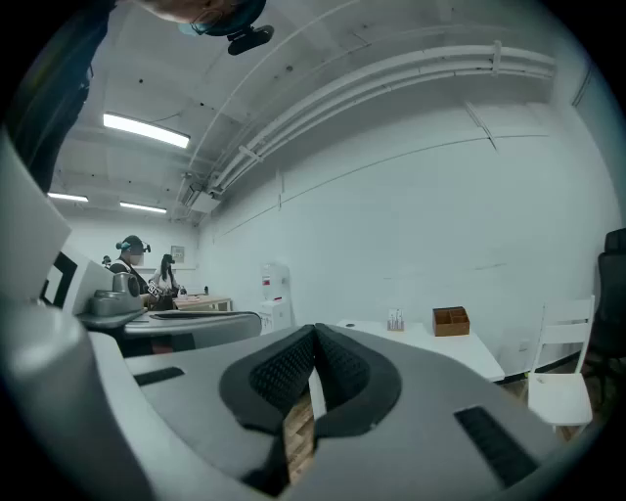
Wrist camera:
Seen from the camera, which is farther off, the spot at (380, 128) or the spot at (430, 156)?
the spot at (380, 128)
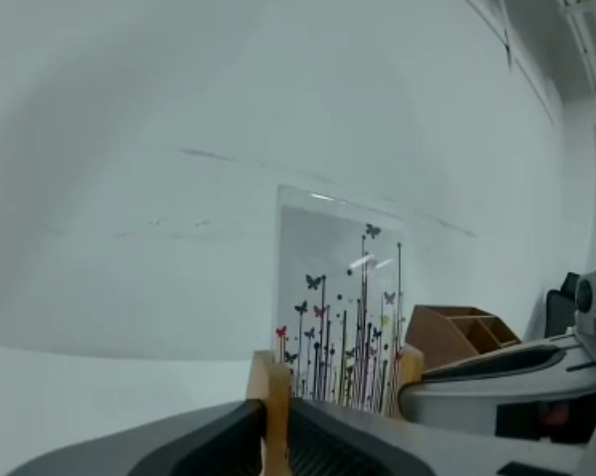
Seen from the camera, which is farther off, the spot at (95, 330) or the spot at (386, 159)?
the spot at (386, 159)
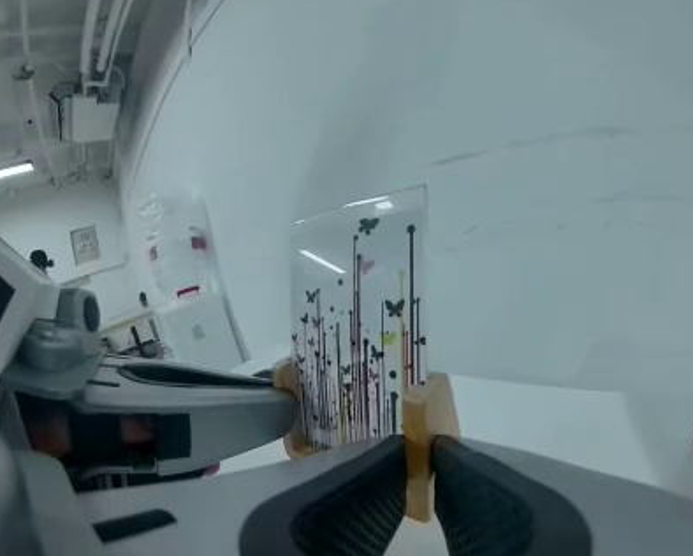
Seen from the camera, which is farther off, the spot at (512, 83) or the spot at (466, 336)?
the spot at (466, 336)
